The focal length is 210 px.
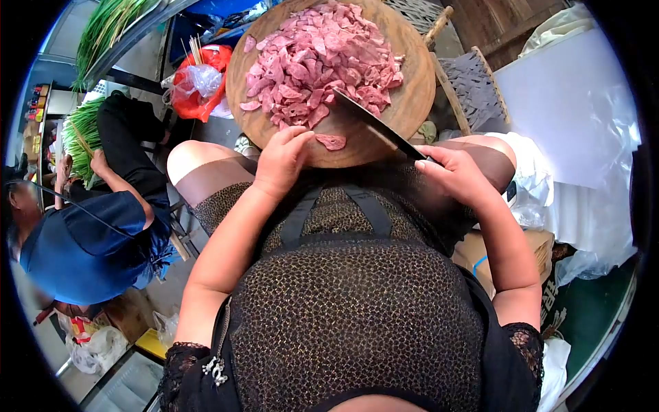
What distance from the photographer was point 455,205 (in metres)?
0.363

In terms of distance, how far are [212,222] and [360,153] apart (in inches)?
12.65

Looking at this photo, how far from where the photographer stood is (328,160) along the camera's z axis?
41.9 centimetres

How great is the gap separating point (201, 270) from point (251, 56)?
456 millimetres

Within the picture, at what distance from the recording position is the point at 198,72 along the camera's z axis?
467 millimetres

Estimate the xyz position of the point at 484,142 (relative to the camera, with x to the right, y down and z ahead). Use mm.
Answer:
(335, -119, 344)

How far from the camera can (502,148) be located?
31.0 centimetres

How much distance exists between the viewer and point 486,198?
233mm

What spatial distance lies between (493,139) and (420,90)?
19.8 centimetres

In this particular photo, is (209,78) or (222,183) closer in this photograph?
(222,183)

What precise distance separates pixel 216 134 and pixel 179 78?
318mm

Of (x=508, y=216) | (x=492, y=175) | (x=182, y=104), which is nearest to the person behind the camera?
(x=508, y=216)

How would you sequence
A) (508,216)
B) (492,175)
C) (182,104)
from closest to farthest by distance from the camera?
(508,216) → (492,175) → (182,104)

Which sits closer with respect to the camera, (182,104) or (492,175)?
(492,175)

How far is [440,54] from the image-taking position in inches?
26.54

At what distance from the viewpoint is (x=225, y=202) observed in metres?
0.361

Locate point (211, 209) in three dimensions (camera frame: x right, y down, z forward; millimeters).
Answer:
(-215, 19, 354)

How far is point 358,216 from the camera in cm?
31.3

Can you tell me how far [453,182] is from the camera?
0.258 m

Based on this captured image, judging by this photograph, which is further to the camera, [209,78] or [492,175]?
[209,78]

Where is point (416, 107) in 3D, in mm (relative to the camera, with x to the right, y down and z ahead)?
(189, -192, 383)

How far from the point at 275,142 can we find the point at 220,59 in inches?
17.87

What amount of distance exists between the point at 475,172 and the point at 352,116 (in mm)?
256
